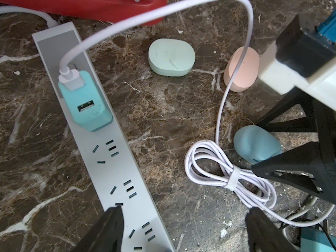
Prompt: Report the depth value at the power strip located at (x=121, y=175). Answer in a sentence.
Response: The power strip located at (x=121, y=175) is at a depth of 18.8 centimeters.

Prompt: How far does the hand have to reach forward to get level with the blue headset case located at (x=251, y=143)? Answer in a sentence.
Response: Along the tool axis, the blue headset case located at (x=251, y=143) sits beyond the tool tip by 12.3 centimeters.

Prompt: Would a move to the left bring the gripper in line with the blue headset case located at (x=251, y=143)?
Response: No

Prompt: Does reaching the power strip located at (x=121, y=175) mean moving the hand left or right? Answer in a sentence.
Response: To bring the tool in line with the power strip located at (x=121, y=175), nudge it left.

